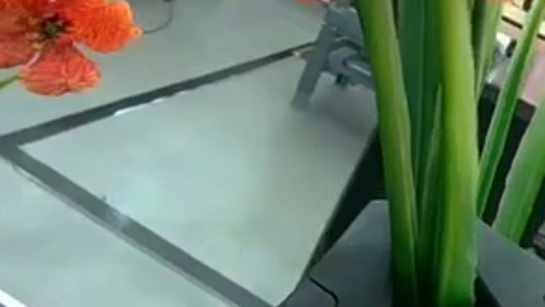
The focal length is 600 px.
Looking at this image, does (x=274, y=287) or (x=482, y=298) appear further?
(x=274, y=287)

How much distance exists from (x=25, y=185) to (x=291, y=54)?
2.131m

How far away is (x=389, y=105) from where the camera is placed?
0.280 feet

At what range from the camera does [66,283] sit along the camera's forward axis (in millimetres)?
1607

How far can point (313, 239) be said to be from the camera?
6.997ft

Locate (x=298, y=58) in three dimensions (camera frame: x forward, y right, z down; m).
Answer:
(3.743, 0.172, -0.589)

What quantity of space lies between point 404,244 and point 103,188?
198.1 centimetres

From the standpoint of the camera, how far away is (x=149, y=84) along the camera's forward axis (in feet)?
8.942

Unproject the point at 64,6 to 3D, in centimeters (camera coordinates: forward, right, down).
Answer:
(15.7, -5.0, -3.6)

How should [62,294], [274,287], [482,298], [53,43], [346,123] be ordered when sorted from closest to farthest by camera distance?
[482,298] → [53,43] → [62,294] → [274,287] → [346,123]

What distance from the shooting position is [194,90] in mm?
2824

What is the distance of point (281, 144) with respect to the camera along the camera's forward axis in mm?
2668

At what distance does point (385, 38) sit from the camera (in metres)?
0.084

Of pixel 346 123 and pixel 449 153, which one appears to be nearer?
pixel 449 153

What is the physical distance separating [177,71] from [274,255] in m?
1.274

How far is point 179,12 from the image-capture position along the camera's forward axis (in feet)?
11.925

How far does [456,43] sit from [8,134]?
2165 mm
